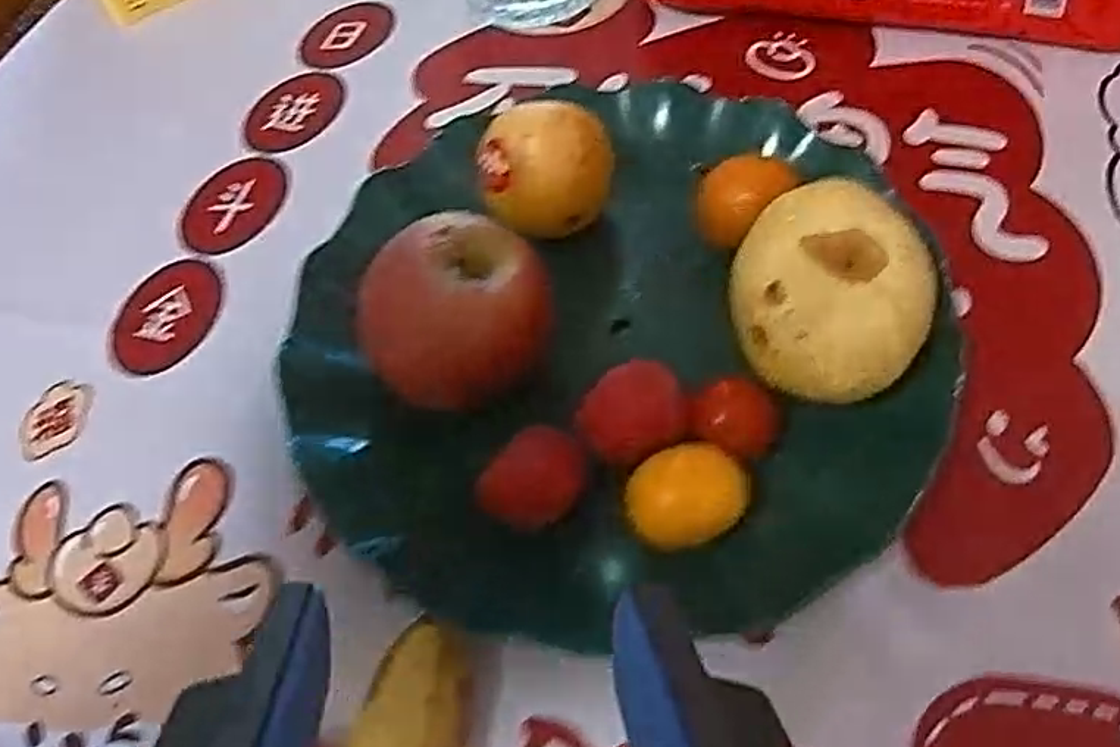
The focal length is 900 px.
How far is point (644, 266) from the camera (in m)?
0.333
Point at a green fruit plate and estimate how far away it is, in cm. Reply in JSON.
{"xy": [641, 286], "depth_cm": 32.9}
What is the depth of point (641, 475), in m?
0.264
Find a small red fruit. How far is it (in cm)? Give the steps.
Position in the image: (535, 478)
Opposite edges: (498, 519), (573, 440)
Span in pixels = sqrt((573 - 498)^2 + (519 - 440)^2) = 109 px
Actual span: about 3.3 cm
Distance from the camera = focal length * actual span / span in pixels = 900 * 3.3 / 109 = 27.2 cm
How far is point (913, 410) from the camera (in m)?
0.264
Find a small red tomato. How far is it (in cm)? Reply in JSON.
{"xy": [740, 418], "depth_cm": 26.8}
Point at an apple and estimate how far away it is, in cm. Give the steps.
Position in the image: (453, 319)
Opposite edges: (369, 361), (540, 258)
Span in pixels = sqrt((540 - 369)^2 + (361 - 258)^2) = 200 px
Actual span: about 6.5 cm
Distance from the camera = focal length * actual span / span in pixels = 900 * 6.5 / 200 = 29.2 cm
